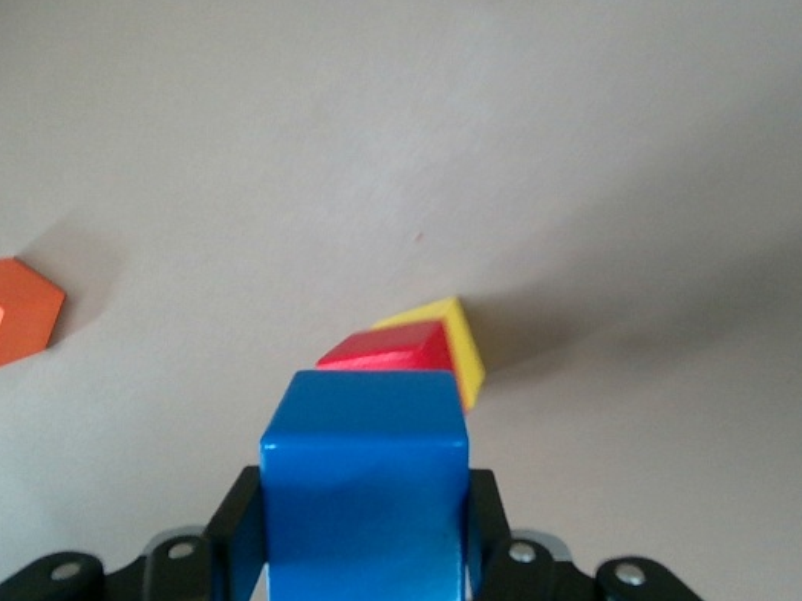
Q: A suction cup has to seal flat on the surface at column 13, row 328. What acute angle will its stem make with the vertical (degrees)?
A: 87 degrees
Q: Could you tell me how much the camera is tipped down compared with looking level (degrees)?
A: 71 degrees
